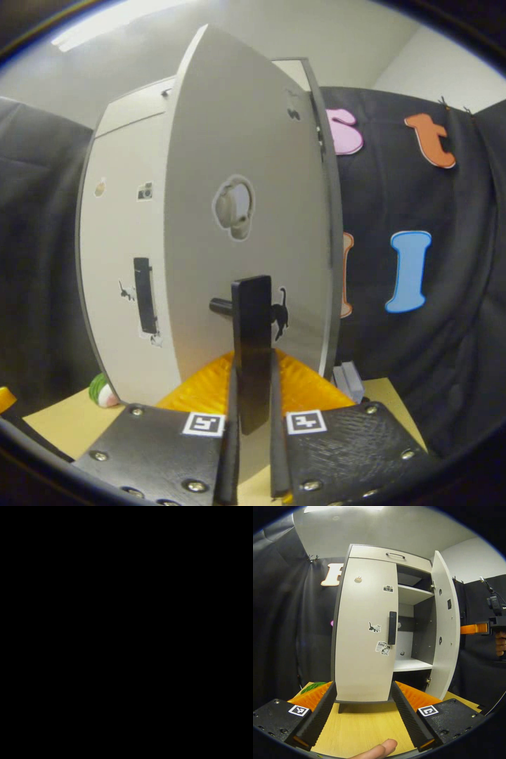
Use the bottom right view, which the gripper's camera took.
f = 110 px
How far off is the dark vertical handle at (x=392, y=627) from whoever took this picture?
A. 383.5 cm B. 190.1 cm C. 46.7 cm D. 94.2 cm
C
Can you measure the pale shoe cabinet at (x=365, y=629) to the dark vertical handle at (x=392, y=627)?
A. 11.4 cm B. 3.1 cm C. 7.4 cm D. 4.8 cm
A
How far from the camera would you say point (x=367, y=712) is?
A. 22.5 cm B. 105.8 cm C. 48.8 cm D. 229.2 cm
C
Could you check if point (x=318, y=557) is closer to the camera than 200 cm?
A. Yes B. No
A
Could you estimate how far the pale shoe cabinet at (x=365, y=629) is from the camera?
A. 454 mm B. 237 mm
A
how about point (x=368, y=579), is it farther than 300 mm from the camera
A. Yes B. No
A
